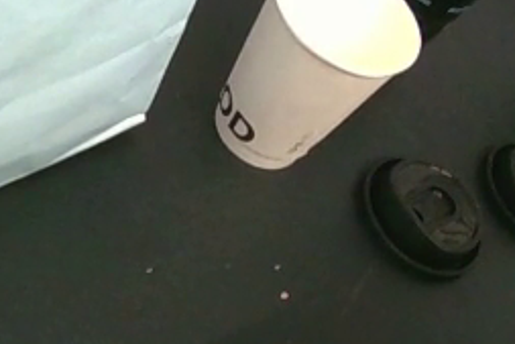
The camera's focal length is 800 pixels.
Query: Which way would you flick the lid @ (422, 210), right or left from the camera's view, to widen its gap to the cup?
Result: right
Query: Shove the lid toward the cup: does it go right or left in this picture?
Result: left
